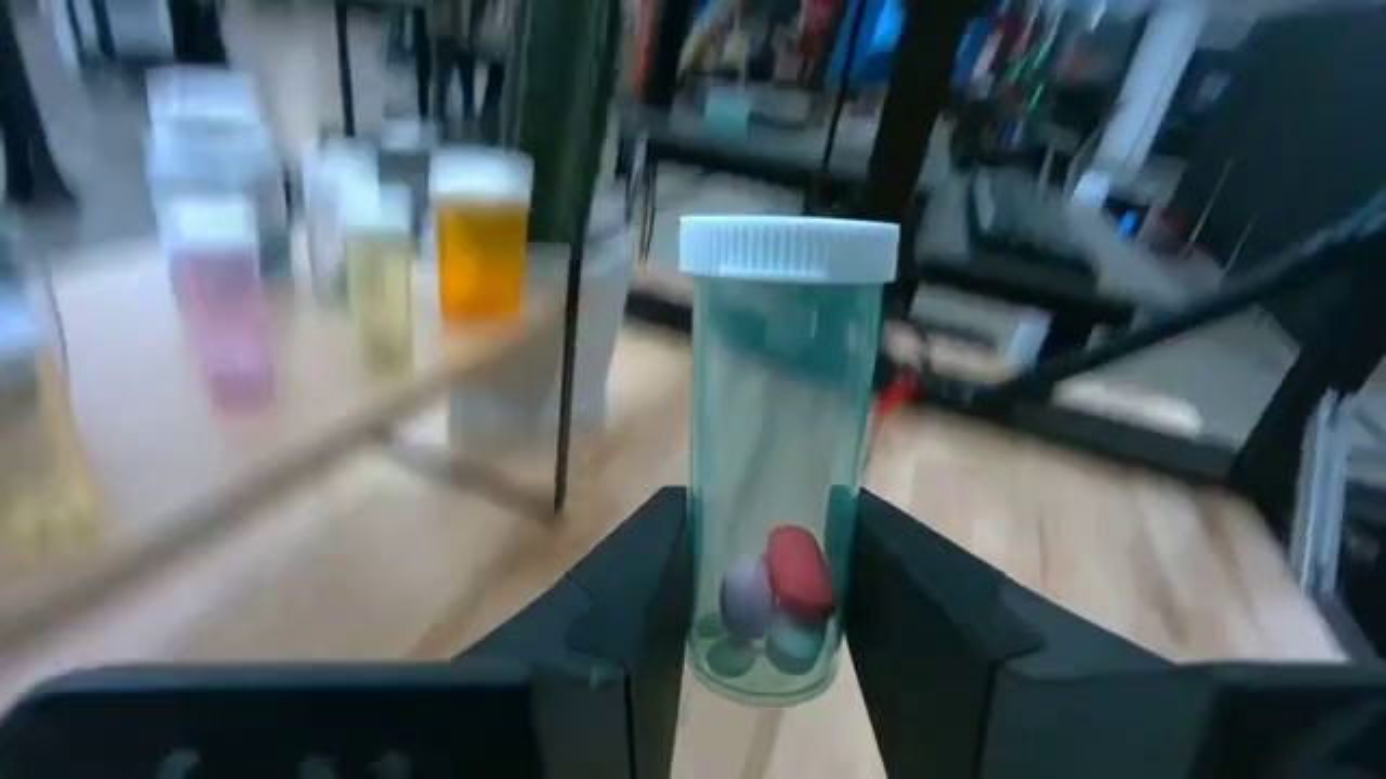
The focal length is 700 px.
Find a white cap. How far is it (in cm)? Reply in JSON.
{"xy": [795, 249], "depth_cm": 8.0}
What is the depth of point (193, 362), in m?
0.268
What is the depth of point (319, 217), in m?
0.322
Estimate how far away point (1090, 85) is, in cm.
404.9
